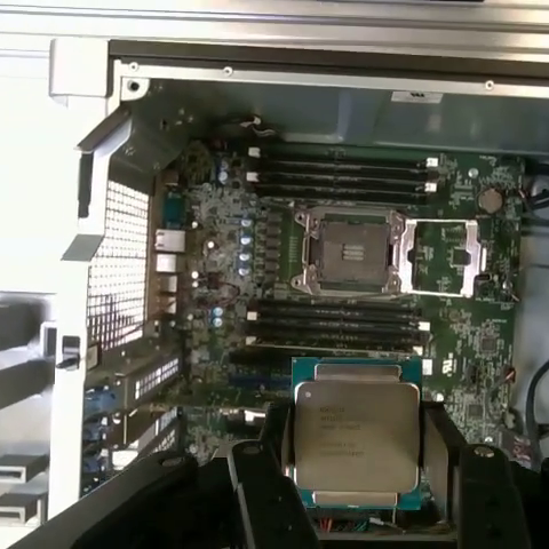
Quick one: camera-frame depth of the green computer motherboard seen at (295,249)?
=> 15.3 in.
